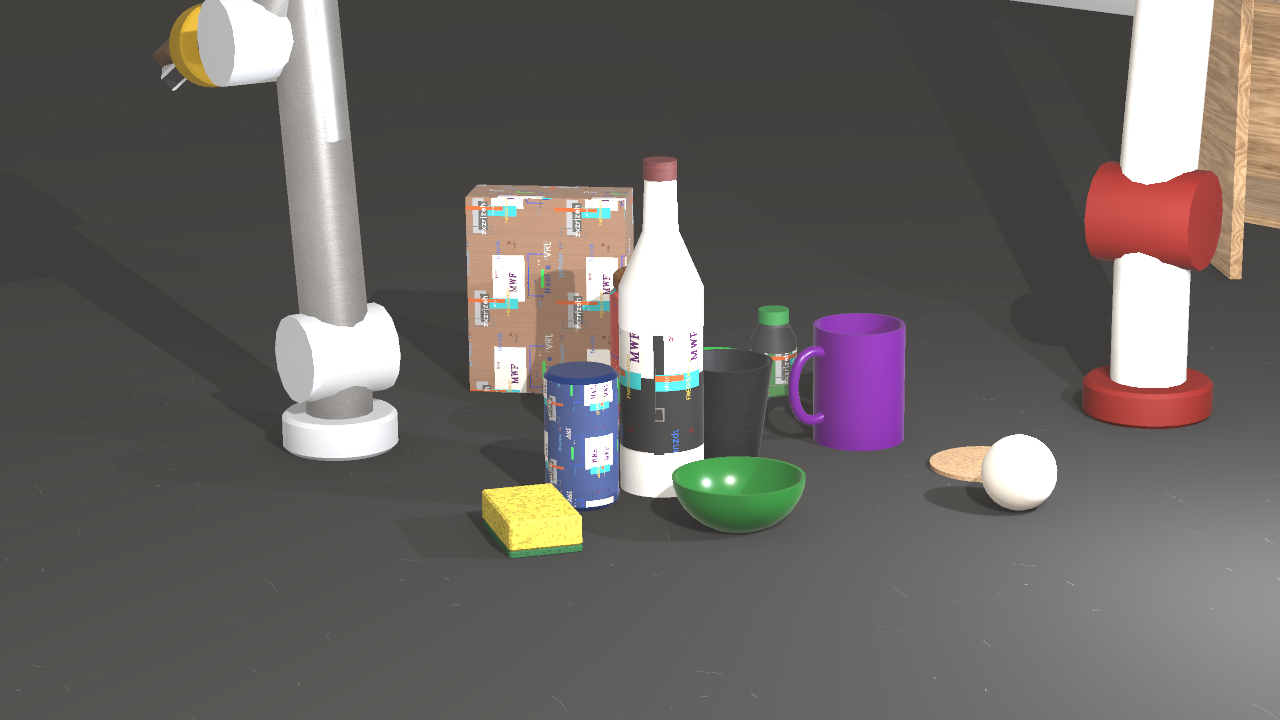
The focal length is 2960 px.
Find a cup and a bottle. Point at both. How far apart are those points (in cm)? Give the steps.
Cup: pixel (735, 401), depth ≈ 271.9 cm
Bottle: pixel (780, 348), depth ≈ 291.1 cm
Offset in the image plane ≈ 7.1 cm
Depth offset = 291.1 − 271.9 = 19.2 cm
Straight-line distance = √(offset in the image plane² + depth offset²) = √(7.1² + 19.2²) = 20.5 cm
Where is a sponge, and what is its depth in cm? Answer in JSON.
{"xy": [531, 521], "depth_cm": 249.0}
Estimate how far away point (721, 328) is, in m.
3.248
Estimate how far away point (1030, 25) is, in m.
5.396
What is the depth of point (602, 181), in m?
4.041
